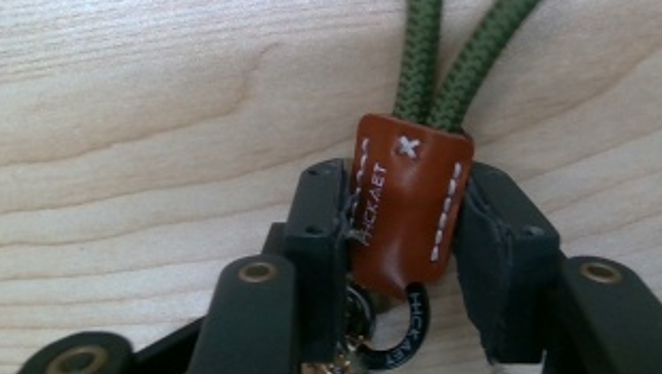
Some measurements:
### Determine whether pixel 660,30 is located at a distance greater than 0.05 m from the camera.
Yes.

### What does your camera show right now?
My dark gripper jaws are on either side of a brown leather tag with white stitching, attached to a green braided cord, above a light wood-grain surface.

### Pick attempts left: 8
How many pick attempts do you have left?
I have 8 pick attempts left.

### Please tell me the depth of pixel 487,197 as seen from the camera. I need it in m. Leave out the unit.
0.077

### how much further back is pixel 641,234 compared to pixel 539,240
I need it in m. Leave out the unit.
0.036

### Pixel 513,308 or the wooden table seen at 127,78: which one is farther away from the camera?
wooden table seen at 127,78

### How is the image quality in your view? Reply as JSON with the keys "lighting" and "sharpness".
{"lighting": "somewhat dim", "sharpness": "slightly soft"}

